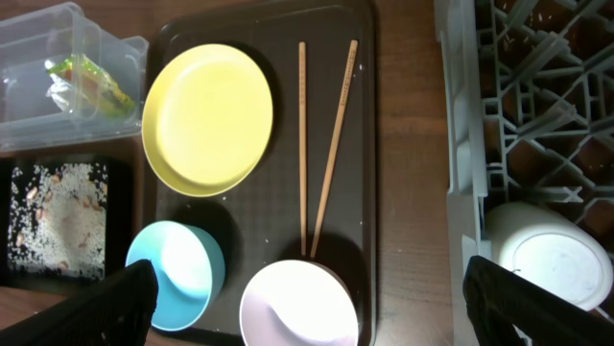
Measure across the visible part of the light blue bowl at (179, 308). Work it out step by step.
Actual size ≈ 11.7 cm
Edges: (158, 222), (199, 316)
Size in the image = √((199 − 158)² + (316 − 222)²) = 103 px
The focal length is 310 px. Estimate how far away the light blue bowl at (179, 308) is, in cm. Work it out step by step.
Distance from the camera = focal length × actual size ÷ size in the image = 310 × 11.7 ÷ 103 = 35.2 cm
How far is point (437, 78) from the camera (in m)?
0.32
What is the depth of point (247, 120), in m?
0.37
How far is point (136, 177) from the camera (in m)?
0.42
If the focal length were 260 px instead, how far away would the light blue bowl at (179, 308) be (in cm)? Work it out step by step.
Distance from the camera = focal length × actual size ÷ size in the image = 260 × 11.7 ÷ 103 = 29.5 cm
